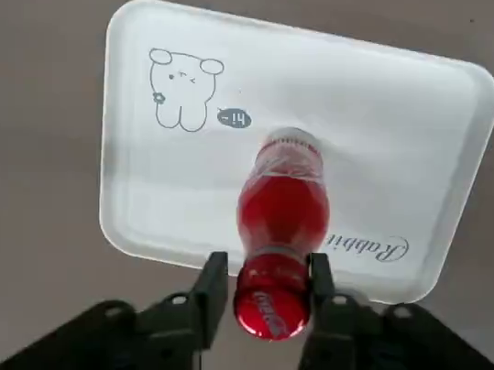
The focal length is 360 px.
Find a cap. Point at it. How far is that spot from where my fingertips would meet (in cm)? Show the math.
Where the fingertips would meet: at (269, 270), depth ≈ 15.6 cm
Cap: at (270, 306), depth ≈ 12.2 cm
Ahead = object depth - fingertip depth = 12.2 - 15.6 = -3.4 cm
Right of the fingertips ≈ 0.2 cm
Down from the fingertips ≈ 0.2 cm
Total distance = √(ahead² + right² + down²) = √((-3.4)² + 0.2² + 0.2²) = 3.4 cm
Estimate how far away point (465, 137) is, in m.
0.291
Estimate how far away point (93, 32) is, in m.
0.279
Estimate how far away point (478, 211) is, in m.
0.312
